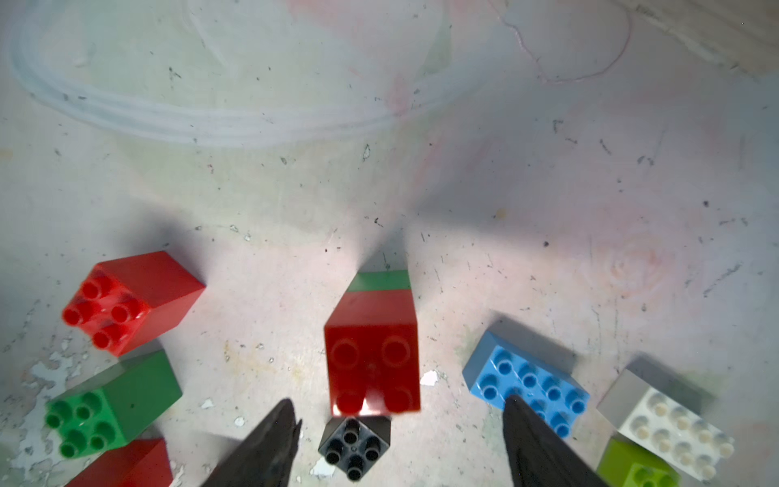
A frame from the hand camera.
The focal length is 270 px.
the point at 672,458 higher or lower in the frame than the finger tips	lower
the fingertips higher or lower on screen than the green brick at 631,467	higher
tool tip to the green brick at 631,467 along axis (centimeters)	3.4
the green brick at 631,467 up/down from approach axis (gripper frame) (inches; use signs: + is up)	-3.9
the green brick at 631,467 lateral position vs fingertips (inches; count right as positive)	5.7
